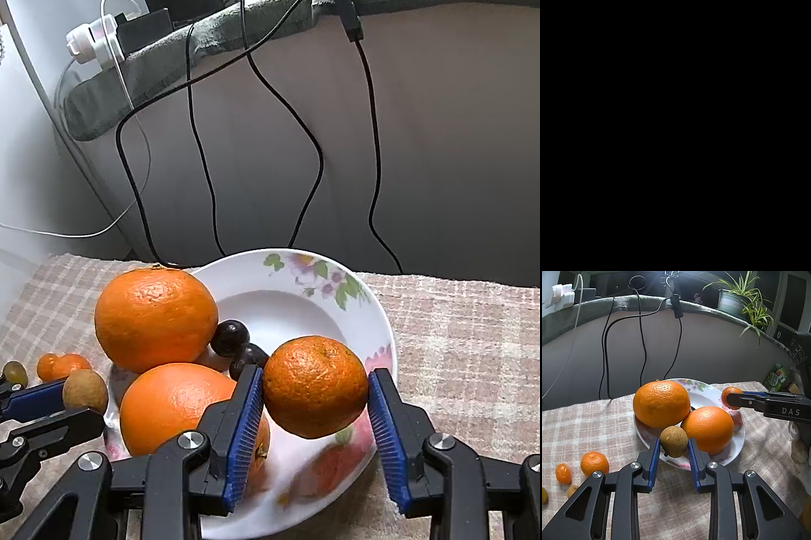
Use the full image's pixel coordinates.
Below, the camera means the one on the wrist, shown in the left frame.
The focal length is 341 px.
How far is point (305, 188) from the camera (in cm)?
36.3
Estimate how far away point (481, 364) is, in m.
0.171
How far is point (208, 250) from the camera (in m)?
0.507
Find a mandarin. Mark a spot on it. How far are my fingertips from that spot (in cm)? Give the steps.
Where the fingertips would meet: at (315, 384), depth ≈ 12.9 cm
Mandarin: at (315, 387), depth ≈ 10.5 cm
Forward = object depth − fingertip depth = 10.5 − 12.9 = -2.4 cm
Right of the fingertips ≈ 0.0 cm
Down from the fingertips ≈ -0.6 cm
Total distance = √(forward² + right² + down²) = √((-2.4)² + 0.0² + (-0.6)²) = 2.5 cm
